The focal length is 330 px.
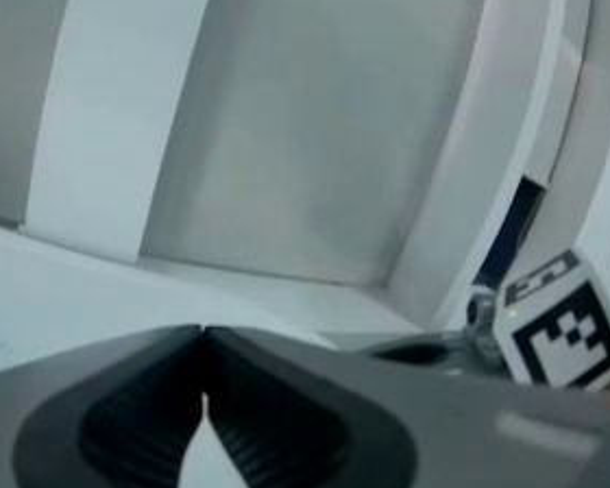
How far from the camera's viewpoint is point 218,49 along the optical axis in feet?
1.874

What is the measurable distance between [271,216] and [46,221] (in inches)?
20.62

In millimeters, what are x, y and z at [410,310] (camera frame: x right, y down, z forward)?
(338, 214, 1112)

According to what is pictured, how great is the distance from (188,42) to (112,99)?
5.72 inches

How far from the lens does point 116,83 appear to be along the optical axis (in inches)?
14.83

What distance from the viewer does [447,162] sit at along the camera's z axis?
103.5cm

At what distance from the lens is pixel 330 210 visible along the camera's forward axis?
2.982 feet

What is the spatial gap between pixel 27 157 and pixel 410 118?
0.963 metres

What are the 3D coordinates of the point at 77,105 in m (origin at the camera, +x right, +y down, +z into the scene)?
(-0.320, -0.193, 0.363)

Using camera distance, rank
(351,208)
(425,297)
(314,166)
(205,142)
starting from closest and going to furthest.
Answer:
1. (205,142)
2. (314,166)
3. (351,208)
4. (425,297)

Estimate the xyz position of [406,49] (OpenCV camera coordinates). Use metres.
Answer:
(0.294, -0.487, 0.791)

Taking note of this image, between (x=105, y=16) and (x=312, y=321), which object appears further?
(x=312, y=321)

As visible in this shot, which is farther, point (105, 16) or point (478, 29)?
point (478, 29)

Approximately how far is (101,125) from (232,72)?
1.058 feet

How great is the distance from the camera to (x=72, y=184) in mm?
415

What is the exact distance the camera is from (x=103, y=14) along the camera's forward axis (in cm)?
31.9

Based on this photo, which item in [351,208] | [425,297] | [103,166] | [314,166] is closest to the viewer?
[103,166]

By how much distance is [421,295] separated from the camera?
3.594ft

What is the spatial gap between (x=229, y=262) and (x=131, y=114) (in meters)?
0.495

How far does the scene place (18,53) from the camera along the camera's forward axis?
372 millimetres

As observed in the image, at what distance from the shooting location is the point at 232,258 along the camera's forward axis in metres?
0.836

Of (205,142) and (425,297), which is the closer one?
(205,142)

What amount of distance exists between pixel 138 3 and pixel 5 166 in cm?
43.7
